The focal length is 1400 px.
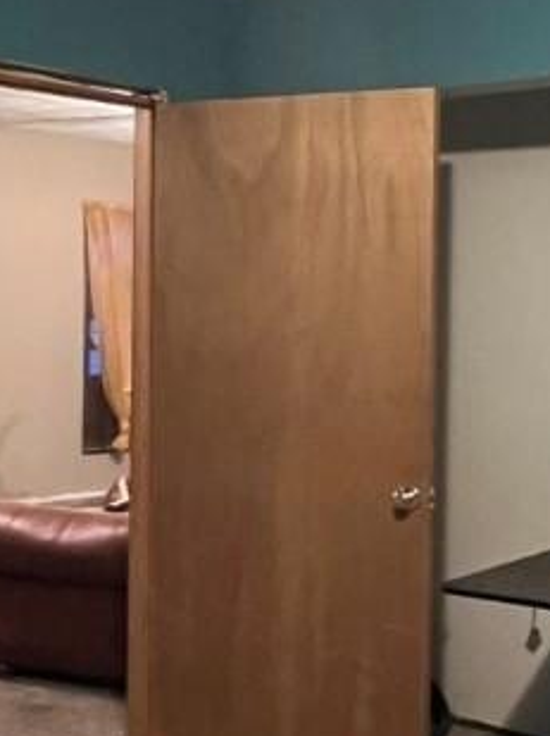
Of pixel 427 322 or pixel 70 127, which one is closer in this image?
pixel 427 322

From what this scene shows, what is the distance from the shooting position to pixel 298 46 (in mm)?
4242

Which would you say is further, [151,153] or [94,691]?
[94,691]

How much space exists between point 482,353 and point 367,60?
1.07m

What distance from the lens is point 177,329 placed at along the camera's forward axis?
13.7 feet

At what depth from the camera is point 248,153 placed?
159 inches

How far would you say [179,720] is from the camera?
165 inches

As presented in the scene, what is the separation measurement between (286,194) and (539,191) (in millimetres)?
928

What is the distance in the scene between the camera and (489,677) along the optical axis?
4.57 meters

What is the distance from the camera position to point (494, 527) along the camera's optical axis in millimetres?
4554

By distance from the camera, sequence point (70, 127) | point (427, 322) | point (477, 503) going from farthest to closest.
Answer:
point (70, 127)
point (477, 503)
point (427, 322)

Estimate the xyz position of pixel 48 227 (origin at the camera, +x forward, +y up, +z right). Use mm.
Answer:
(7838, 768, -1229)

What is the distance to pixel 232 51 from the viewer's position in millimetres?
4437

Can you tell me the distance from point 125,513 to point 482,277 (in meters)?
1.61

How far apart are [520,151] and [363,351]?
41.9 inches

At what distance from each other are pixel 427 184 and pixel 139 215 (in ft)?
3.18

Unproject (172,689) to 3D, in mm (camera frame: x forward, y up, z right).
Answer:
(4204, -957, -302)

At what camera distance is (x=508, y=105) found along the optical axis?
4.54 metres

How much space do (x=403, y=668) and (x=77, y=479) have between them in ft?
14.5

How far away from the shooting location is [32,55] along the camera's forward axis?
3892 millimetres

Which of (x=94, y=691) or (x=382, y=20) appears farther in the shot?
(x=94, y=691)

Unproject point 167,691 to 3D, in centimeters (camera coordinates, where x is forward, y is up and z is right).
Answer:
(421, -97, -32)

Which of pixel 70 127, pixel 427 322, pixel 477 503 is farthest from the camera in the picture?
pixel 70 127
